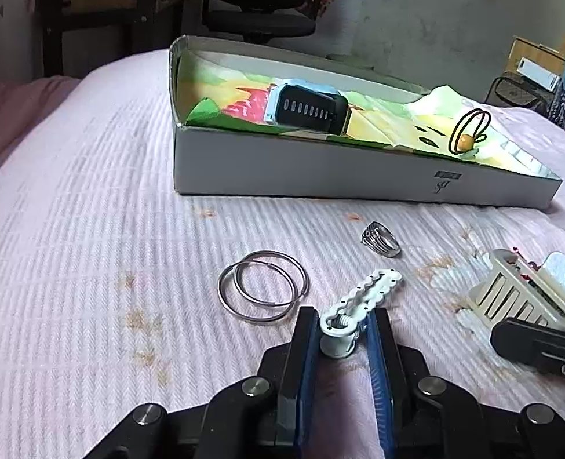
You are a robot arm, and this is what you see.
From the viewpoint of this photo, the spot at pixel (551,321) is 11.3cm away.
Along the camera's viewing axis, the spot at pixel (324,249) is 15.7cm out.
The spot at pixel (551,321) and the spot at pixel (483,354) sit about 3.4cm from each other.
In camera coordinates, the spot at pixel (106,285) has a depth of 12.0cm.
